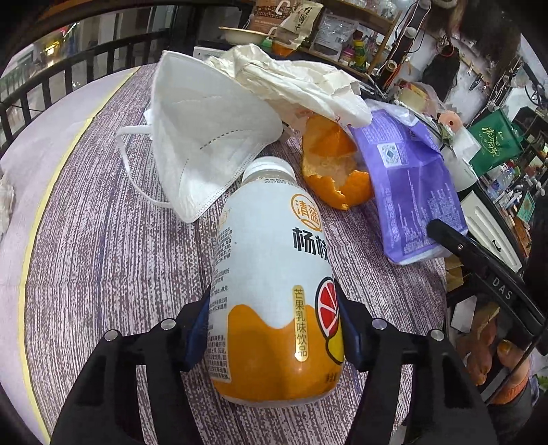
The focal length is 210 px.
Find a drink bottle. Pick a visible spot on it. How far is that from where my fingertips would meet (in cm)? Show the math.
Where the fingertips would meet: at (273, 284), depth ≈ 13.1 cm
Drink bottle: at (274, 291), depth ≈ 7.5 cm
Forward = object depth - fingertip depth = 7.5 - 13.1 = -5.6 cm
Right of the fingertips ≈ 0.0 cm
Down from the fingertips ≈ -1.2 cm
Straight-line distance = √(forward² + right² + down²) = √((-5.6)² + 0.0² + (-1.2)²) = 5.7 cm
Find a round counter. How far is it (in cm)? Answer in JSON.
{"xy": [113, 239], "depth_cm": 12.2}
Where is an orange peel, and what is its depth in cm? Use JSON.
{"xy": [332, 167], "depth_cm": 18.0}
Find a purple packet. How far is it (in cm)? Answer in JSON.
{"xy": [411, 184], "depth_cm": 15.6}
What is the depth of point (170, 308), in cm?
11.2
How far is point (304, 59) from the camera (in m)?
0.613
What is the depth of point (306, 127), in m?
0.190
